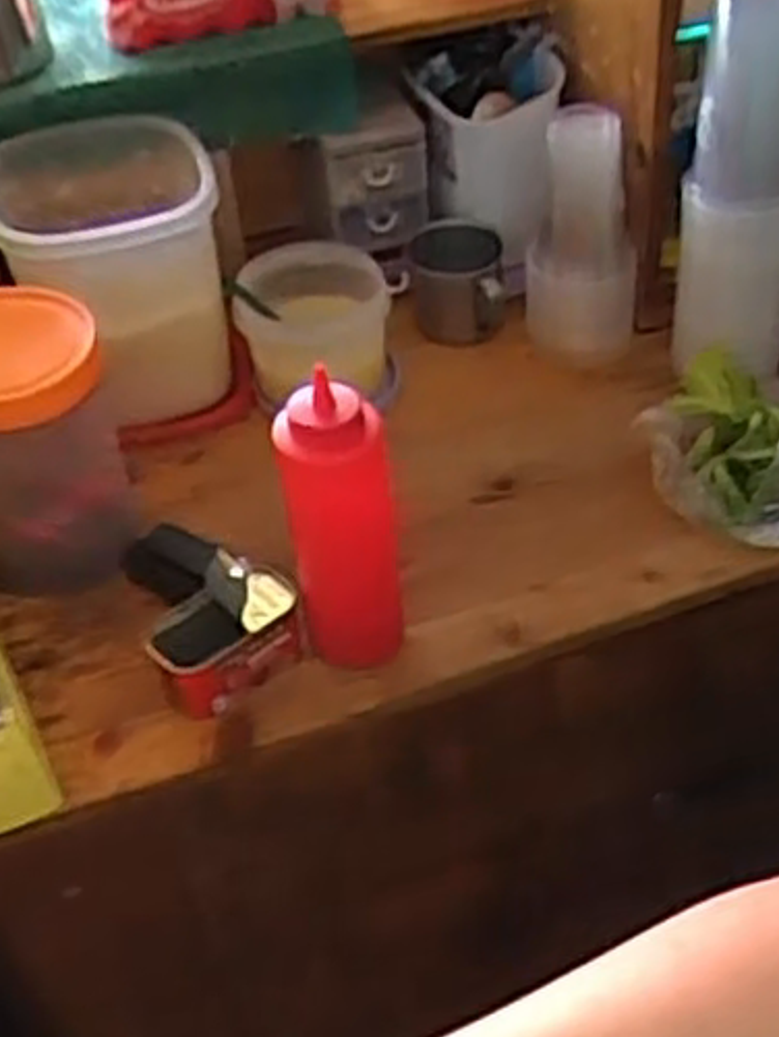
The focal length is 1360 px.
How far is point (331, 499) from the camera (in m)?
0.822
